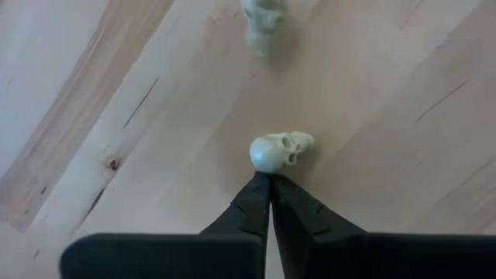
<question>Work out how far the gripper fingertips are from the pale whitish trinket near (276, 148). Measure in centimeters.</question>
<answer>approx. 2.5 cm</answer>
